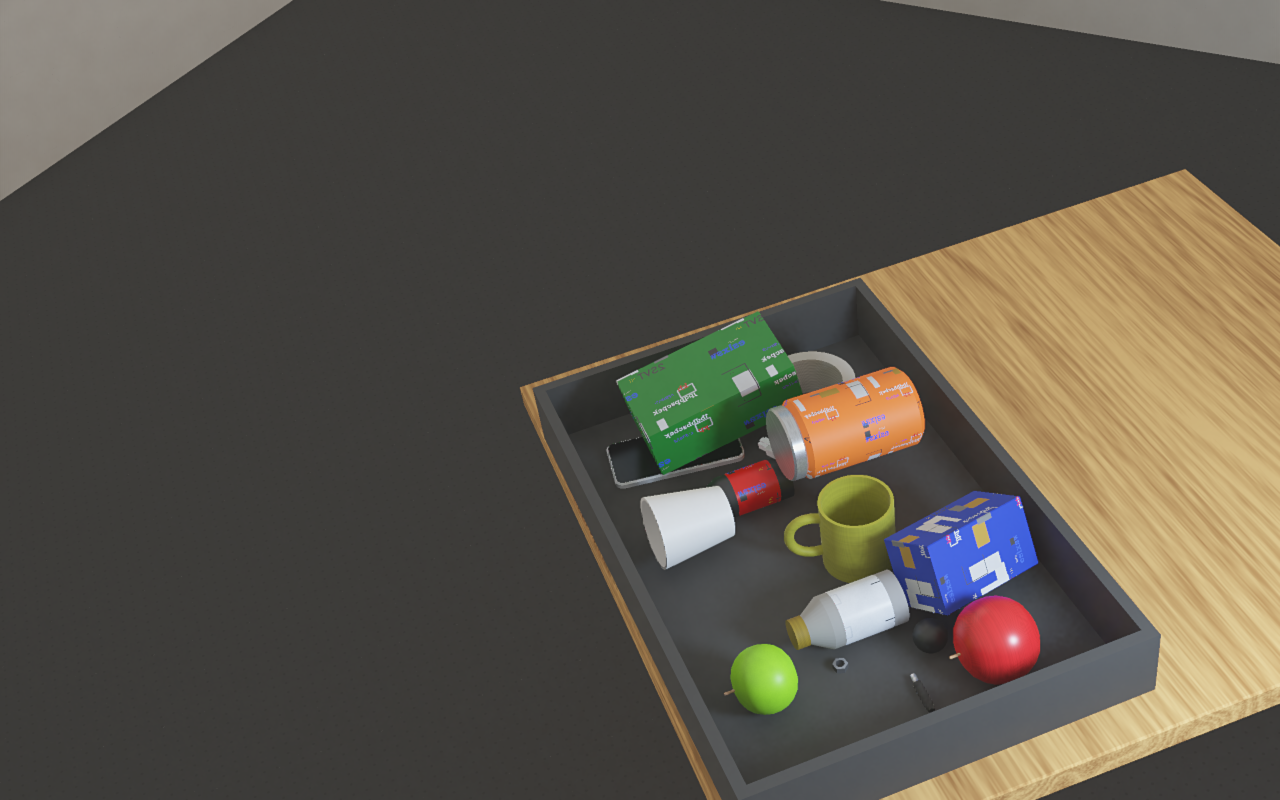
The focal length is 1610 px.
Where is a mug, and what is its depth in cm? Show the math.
Pixel: (845, 542)
Endpoints: (840, 477), (840, 579)
Span in pixels = 579 - 477 = 102 px
True span ≈ 10.1 cm
Distance = focal length * true span / span in pixels = 1610 * 10.1 / 102 = 159.4 cm
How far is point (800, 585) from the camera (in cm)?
160.4
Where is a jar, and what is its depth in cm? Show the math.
Pixel: (845, 424)
Endpoints: (771, 448), (919, 401)
Span in pixels = sqrt((919 - 771)^2 + (448 - 401)^2) = 155 px
True span ≈ 15.6 cm
Distance = focal length * true span / span in pixels = 1610 * 15.6 / 155 = 162.0 cm
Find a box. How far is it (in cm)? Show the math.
Pixel: (709, 392)
Endpoints: (638, 428), (786, 355)
Span in pixels = sqrt((786 - 638)^2 + (428 - 355)^2) = 165 px
True span ≈ 17.3 cm
Distance = focal length * true span / span in pixels = 1610 * 17.3 / 165 = 168.8 cm
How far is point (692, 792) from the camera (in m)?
2.321
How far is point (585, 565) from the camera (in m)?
2.694
